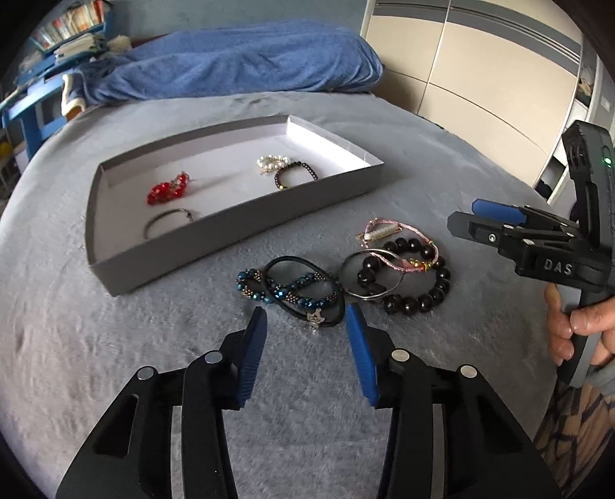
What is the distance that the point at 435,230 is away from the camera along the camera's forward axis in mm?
236

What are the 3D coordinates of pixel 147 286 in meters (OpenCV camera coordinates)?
(-0.115, 0.024, 0.141)

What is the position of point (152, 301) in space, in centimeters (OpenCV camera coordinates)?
(-10.6, 3.3, 13.4)

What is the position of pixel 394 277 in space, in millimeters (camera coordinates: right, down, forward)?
(69, 19, 180)

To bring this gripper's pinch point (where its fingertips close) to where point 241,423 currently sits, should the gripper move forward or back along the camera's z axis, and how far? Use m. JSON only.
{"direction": "back", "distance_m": 0.034}

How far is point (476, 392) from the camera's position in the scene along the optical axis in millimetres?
51

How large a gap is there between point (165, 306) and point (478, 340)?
23.3 centimetres

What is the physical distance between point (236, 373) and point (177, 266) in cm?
11.2

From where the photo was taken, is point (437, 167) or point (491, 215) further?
point (437, 167)

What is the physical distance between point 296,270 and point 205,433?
135mm

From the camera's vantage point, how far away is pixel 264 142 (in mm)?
319

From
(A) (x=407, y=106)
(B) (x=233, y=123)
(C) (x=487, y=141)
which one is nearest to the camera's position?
(B) (x=233, y=123)

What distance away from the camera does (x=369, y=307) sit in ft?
0.52

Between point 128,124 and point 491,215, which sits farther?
point 128,124

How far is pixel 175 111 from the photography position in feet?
1.47

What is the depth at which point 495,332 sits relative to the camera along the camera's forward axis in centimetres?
14.8

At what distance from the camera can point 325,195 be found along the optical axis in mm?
213

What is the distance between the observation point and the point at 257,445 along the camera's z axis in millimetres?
89

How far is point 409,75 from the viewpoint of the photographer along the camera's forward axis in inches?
46.49

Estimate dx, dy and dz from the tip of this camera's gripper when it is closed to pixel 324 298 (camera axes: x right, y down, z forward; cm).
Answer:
(1.2, -0.5, 2.7)

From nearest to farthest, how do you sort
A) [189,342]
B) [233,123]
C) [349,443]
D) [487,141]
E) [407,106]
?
[349,443] → [189,342] → [233,123] → [487,141] → [407,106]

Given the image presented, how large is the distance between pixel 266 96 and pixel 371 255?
0.68 m

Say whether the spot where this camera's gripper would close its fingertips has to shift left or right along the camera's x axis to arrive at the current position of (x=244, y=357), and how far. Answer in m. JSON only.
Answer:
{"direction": "left", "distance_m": 0.022}

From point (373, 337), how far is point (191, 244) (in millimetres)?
128

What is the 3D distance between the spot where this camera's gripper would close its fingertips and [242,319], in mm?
42

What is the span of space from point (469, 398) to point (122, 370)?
0.561 ft

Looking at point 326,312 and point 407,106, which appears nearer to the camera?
point 326,312
